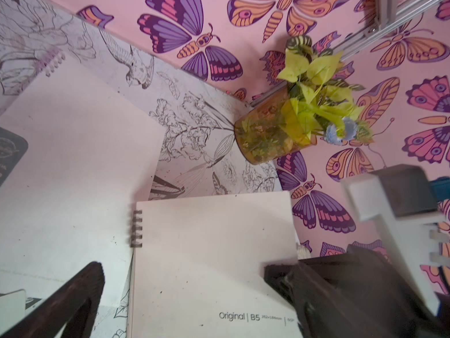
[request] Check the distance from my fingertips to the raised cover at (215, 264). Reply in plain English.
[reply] It's 5.0 in.
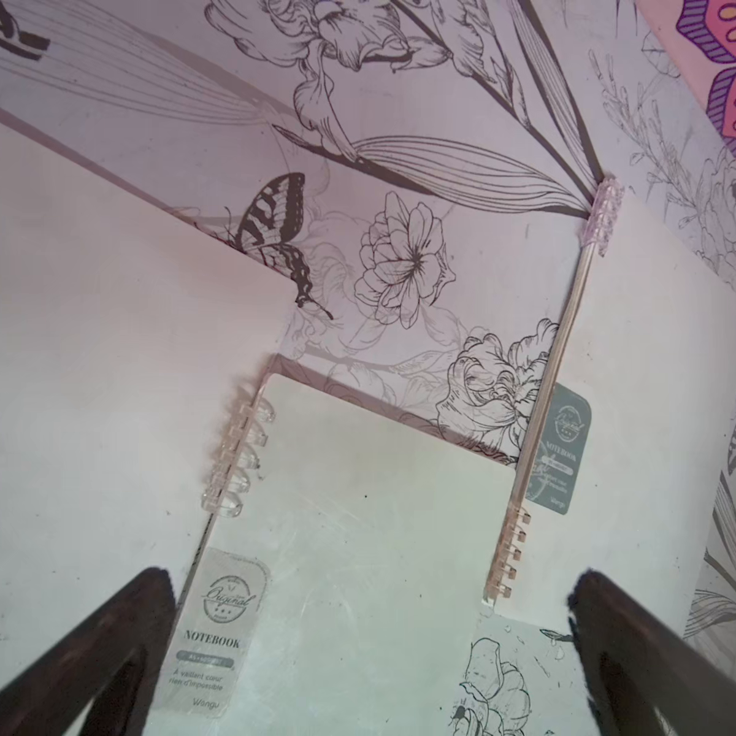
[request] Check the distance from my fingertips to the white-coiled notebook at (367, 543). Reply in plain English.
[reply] It's 4.6 in.
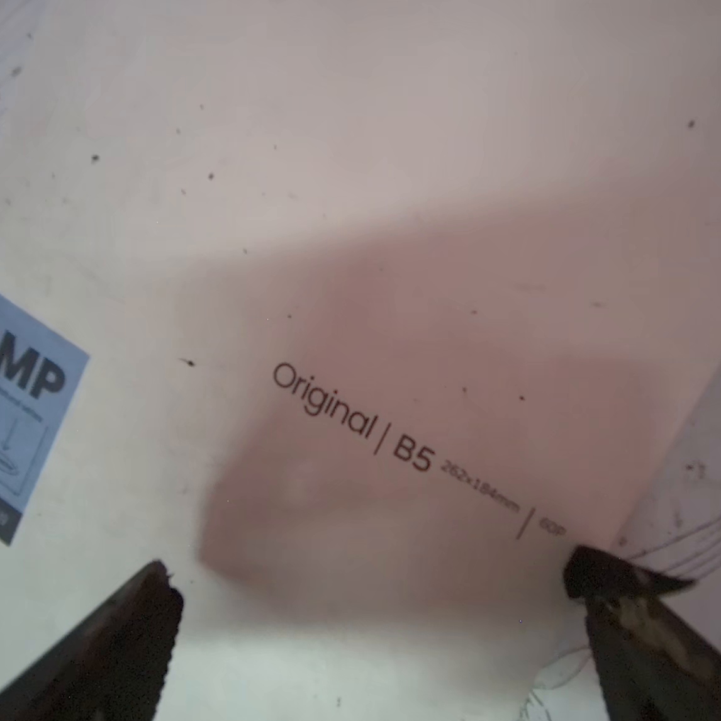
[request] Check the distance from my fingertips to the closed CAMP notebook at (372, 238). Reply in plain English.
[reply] It's 3.0 in.
